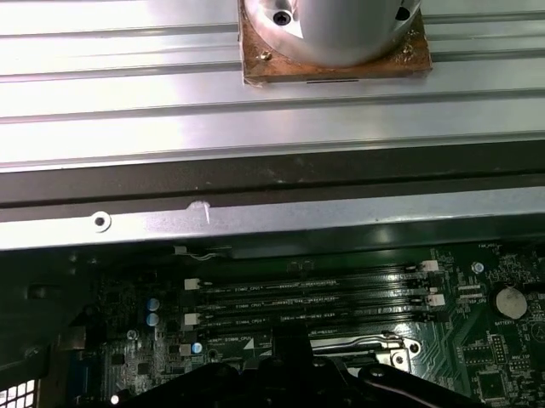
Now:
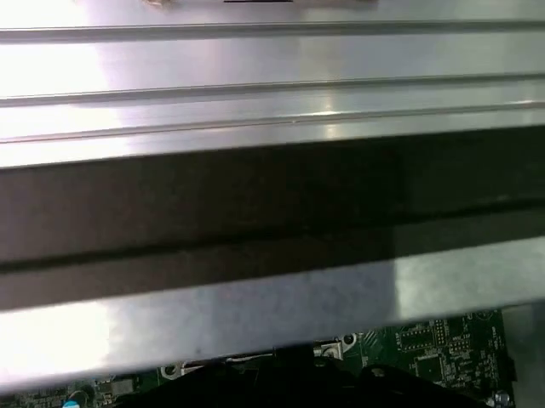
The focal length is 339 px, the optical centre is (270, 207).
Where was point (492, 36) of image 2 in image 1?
[527, 101]
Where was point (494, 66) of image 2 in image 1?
[532, 125]
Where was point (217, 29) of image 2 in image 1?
[301, 102]
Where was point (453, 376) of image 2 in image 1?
[516, 394]
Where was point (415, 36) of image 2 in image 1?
[459, 104]
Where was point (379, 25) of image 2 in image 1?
[428, 96]
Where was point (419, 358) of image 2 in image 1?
[480, 372]
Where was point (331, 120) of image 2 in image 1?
hidden
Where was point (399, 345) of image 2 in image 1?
[461, 358]
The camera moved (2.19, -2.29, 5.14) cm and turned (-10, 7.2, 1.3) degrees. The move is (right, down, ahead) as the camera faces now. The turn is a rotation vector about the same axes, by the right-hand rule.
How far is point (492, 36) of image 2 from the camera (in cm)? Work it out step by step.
Match in image 1: (527, 101)
Lens distortion: small
Corrected for the turn = (527, 101) rotated by (10, -7.2, -1.3) degrees = (478, 38)
Parallax in x = 478 - 492 = -14 px
Pixels from centre = 478 - 270 = 208 px
Depth = (focal length · move right - pixels from centre · move ahead) / parallax = (339 · 2.19 - 208 · 5.14) / (-14) = (742.41 - 1069.12) / (-14) = -326.71 / (-14) = 23.3 cm
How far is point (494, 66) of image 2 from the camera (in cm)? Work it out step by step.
Match in image 1: (532, 125)
Lens distortion: small
Corrected for the turn = (532, 125) rotated by (10, -7.2, -1.3) degrees = (480, 64)
Parallax in x = 480 - 494 = -14 px
Pixels from centre = 480 - 270 = 210 px
Depth = (focal length · move right - pixels from centre · move ahead) / parallax = (339 · 2.19 - 210 · 5.14) / (-14) = (742.41 - 1079.4) / (-14) = -336.99 / (-14) = 24.1 cm
